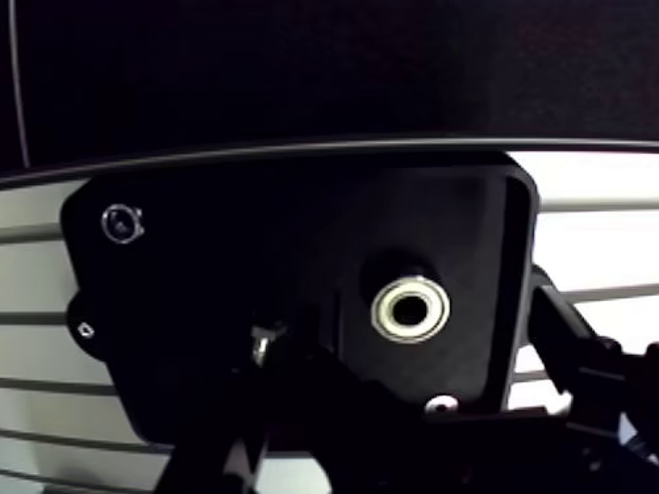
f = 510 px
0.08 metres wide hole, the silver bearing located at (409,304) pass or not yes
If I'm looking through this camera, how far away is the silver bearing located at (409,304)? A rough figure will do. 0.22 metres
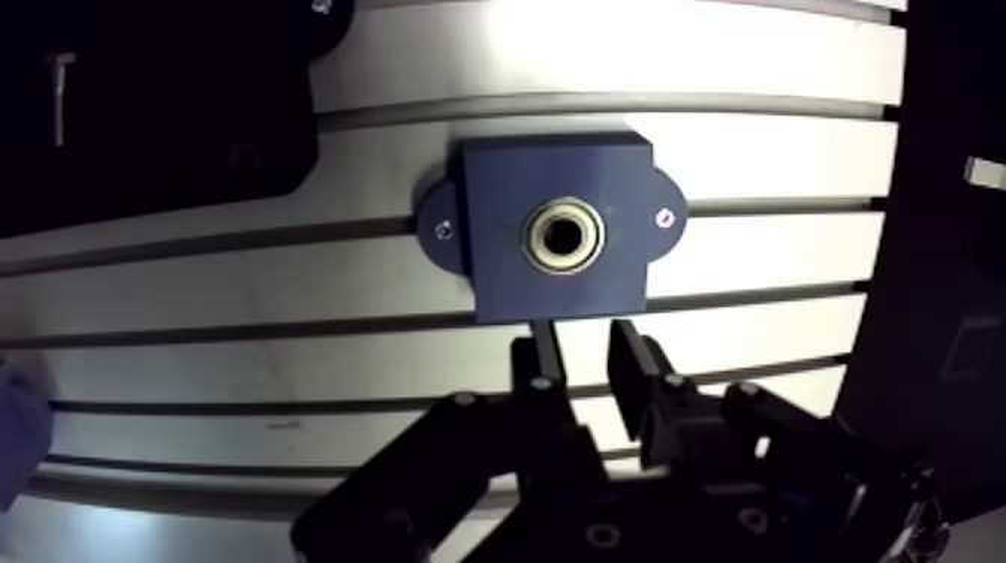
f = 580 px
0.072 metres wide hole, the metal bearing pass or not yes
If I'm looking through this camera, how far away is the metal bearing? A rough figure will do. 0.23 metres
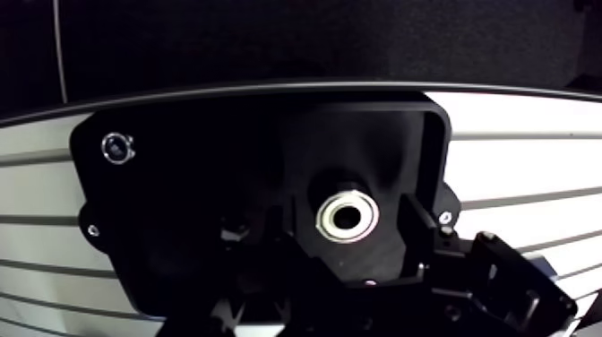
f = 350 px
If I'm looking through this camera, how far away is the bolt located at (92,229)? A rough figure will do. 0.20 metres
